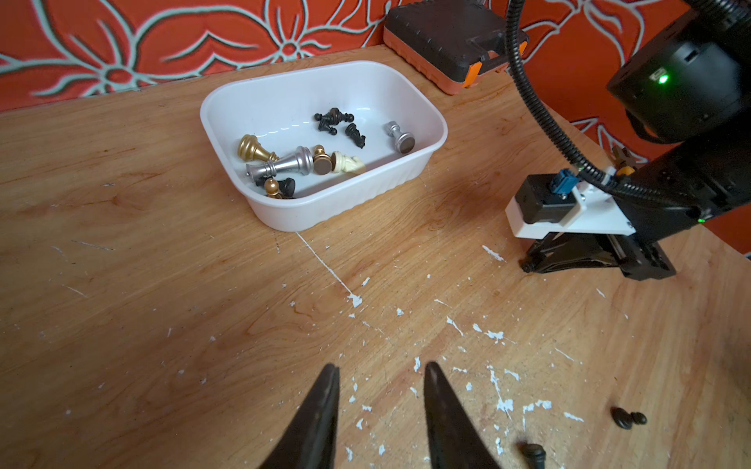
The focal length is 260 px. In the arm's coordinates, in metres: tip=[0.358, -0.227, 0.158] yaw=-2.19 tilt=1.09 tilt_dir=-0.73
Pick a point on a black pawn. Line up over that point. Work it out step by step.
Black pawn: at (622, 417)
Going straight down, the gripper lands at: (344, 401)
Error right in the image ~ 0.256 m
Error up in the image ~ -0.011 m
Image right, in the arm's axes = (cos(yaw), sin(yaw)) = (cos(-2.19), sin(-2.19)) = (-0.580, -0.814)
Image up, in the arm's axes = (-sin(yaw), cos(yaw)) = (0.814, -0.580)
Move = error right * image right + error up * image up = 0.256 * (-0.580, -0.814) + (-0.011) * (0.814, -0.580) = (-0.157, -0.202) m
Goal = tip + move = (0.358, -0.227) + (-0.157, -0.202) = (0.201, -0.429) m
Distance to move = sqrt((-0.157)**2 + (-0.202)**2) = 0.256 m
Lined up before the move (within 0.02 m)? 0.256 >= 0.02, so no
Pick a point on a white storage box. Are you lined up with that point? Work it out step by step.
White storage box: at (270, 106)
Going straight down, the gripper lands at: (344, 401)
Error right in the image ~ -0.112 m
Error up in the image ~ 0.273 m
Image right, in the arm's axes = (cos(yaw), sin(yaw)) = (cos(-2.19), sin(-2.19)) = (-0.580, -0.814)
Image up, in the arm's axes = (-sin(yaw), cos(yaw)) = (0.814, -0.580)
Move = error right * image right + error up * image up = -0.112 * (-0.580, -0.814) + 0.273 * (0.814, -0.580) = (0.287, -0.067) m
Goal = tip + move = (0.358, -0.227) + (0.287, -0.067) = (0.645, -0.294) m
Distance to move = sqrt(0.287**2 + (-0.067)**2) = 0.295 m
Lined up (within 0.02 m)? 0.295 >= 0.02, so no
